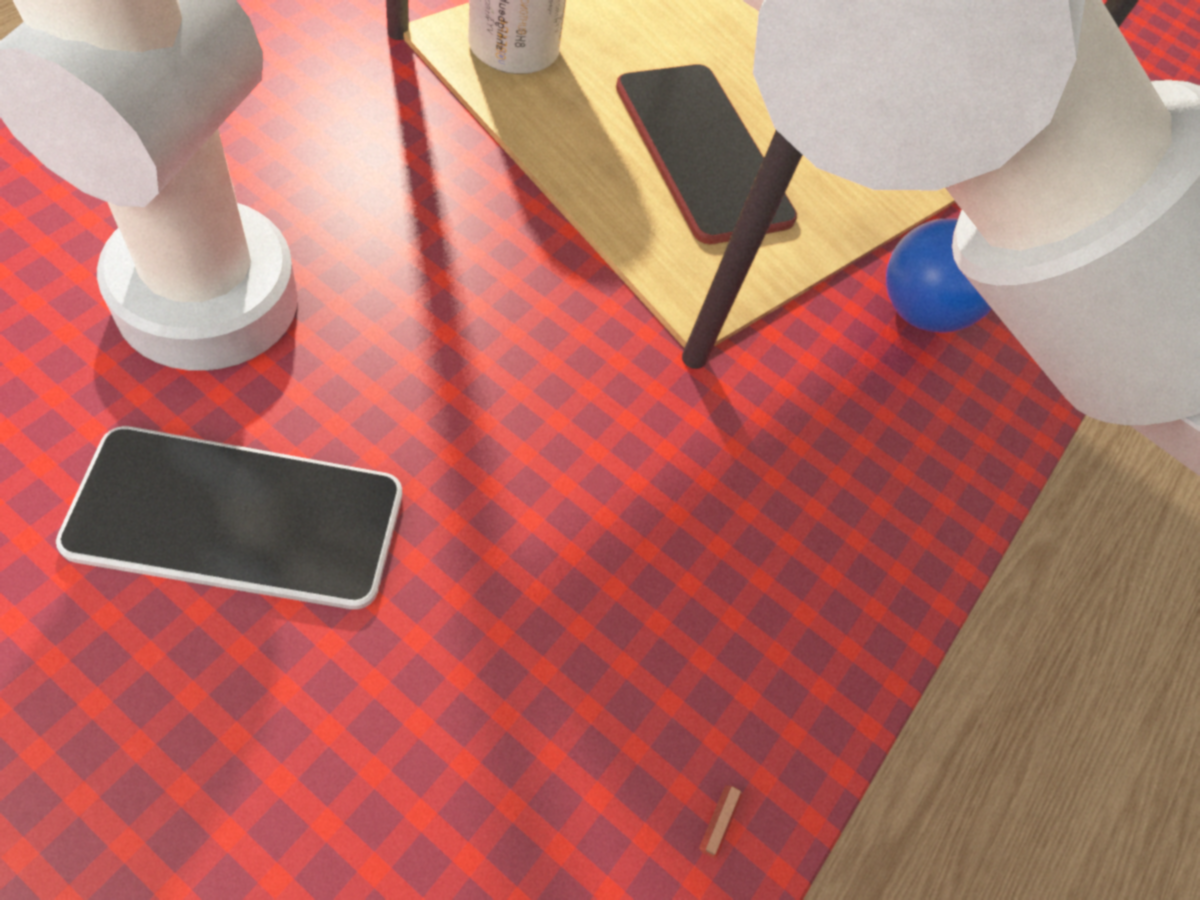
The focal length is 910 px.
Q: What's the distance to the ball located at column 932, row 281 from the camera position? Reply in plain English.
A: From the viewpoint of this photo, the ball located at column 932, row 281 is 516 mm away.
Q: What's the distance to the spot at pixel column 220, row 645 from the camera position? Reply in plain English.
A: From the viewpoint of this photo, the spot at pixel column 220, row 645 is 405 mm away.
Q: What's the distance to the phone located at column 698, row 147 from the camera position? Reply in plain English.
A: From the viewpoint of this photo, the phone located at column 698, row 147 is 591 mm away.
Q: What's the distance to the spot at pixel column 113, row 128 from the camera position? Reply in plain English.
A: From the viewpoint of this photo, the spot at pixel column 113, row 128 is 333 mm away.
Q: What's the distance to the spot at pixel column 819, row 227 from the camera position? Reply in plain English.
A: From the viewpoint of this photo, the spot at pixel column 819, row 227 is 586 mm away.
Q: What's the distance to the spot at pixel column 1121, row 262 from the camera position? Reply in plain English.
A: From the viewpoint of this photo, the spot at pixel column 1121, row 262 is 232 mm away.
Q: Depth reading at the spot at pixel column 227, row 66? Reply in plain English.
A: The scene depth at the spot at pixel column 227, row 66 is 364 mm.
